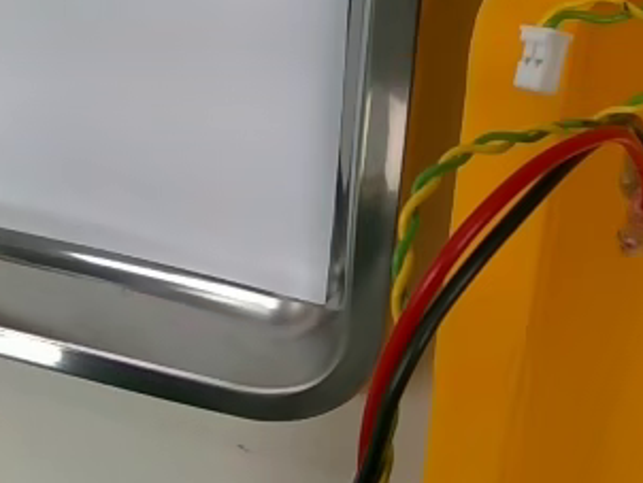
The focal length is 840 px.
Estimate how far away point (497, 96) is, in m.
0.141
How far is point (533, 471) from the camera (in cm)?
24.9
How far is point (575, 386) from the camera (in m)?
0.235
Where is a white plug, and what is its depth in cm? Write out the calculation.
Pixel: (543, 58)
Endpoints: (537, 92), (546, 29)
Apparent size = √((546 - 537)² + (92 - 29)²) = 64 px
True size ≈ 1.1 cm
Distance = focal length × true size / apparent size = 840 × 1.1 / 64 = 14.4 cm
